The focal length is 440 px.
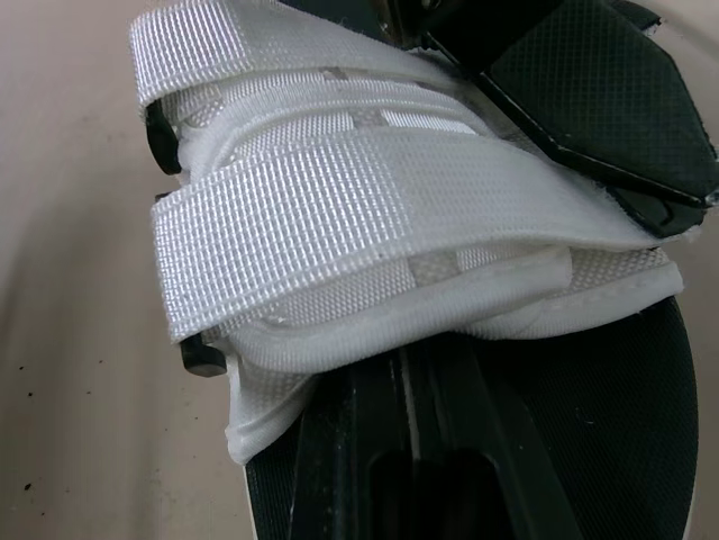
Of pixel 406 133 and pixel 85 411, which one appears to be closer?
pixel 406 133

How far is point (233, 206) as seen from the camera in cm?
6.4

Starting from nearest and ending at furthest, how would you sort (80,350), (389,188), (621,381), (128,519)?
(389,188)
(621,381)
(128,519)
(80,350)

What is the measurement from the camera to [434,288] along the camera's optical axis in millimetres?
63

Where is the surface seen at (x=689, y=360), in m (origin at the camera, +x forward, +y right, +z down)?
(0.085, 0.064, 0.018)

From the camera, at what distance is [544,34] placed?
0.08 meters

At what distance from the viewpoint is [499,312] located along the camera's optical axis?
6.9cm

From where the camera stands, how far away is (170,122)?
0.268 feet

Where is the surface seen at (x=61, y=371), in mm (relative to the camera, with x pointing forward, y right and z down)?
(130, -89, 30)

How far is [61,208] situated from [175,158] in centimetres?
11.3

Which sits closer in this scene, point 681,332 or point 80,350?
point 681,332

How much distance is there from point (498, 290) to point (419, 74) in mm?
42

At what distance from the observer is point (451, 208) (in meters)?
0.06

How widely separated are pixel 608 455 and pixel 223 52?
0.326 ft

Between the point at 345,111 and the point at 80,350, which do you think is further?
the point at 80,350

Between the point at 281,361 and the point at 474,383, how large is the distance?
0.03m

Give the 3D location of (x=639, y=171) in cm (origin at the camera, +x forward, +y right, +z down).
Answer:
(7.7, 4.9, -1.7)

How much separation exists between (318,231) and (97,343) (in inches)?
4.18

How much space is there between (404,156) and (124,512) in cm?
10.6

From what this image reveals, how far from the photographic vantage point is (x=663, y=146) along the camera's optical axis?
0.08 metres

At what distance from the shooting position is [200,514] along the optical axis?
101 millimetres

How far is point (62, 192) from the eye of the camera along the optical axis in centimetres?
17.2

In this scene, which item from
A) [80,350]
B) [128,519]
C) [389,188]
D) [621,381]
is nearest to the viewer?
[389,188]
